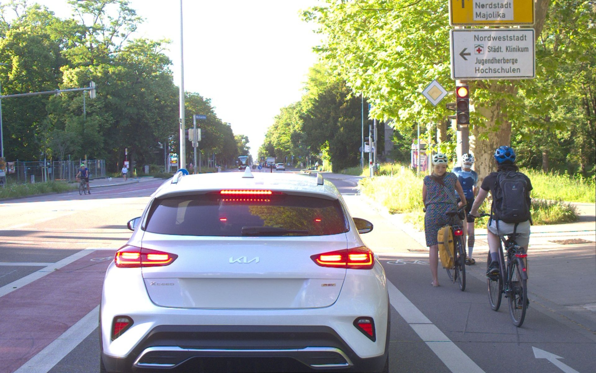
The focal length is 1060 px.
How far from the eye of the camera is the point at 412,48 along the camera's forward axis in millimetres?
23622

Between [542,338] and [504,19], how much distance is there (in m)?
13.4

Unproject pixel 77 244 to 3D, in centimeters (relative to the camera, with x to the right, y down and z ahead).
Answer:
(-418, 118, 2032)

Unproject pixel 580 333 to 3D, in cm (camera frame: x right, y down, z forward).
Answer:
(273, 143, 1019)

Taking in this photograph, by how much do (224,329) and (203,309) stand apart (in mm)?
184

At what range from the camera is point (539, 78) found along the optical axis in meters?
22.4

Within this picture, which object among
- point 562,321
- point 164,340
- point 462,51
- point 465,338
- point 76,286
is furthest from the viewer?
point 462,51

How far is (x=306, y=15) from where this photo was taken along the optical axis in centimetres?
2615

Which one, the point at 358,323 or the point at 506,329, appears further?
the point at 506,329

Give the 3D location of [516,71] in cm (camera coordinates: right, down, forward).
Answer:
(462, -232, 2230)

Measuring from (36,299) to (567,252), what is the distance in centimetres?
919

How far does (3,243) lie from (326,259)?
1506cm

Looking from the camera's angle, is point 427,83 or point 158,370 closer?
point 158,370

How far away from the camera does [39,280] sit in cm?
1418

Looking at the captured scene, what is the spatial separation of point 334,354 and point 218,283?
2.60 ft

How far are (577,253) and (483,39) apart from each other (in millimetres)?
6402

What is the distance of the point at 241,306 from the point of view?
609 cm

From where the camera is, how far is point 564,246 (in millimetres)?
18734

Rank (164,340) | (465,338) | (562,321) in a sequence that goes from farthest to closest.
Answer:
(562,321)
(465,338)
(164,340)

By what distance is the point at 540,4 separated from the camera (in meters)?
22.3

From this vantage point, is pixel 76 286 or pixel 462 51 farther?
pixel 462 51

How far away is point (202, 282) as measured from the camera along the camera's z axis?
6.08 m

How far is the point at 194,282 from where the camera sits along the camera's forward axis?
239 inches
